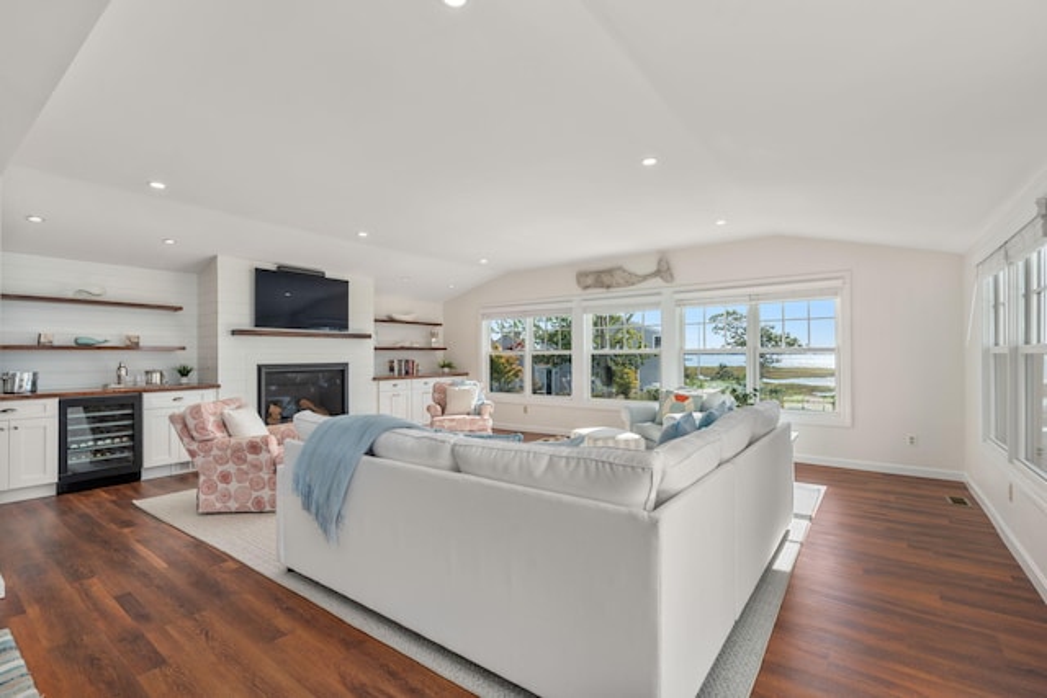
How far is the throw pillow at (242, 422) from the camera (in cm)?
394.1
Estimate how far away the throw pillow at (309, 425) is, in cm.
270.9
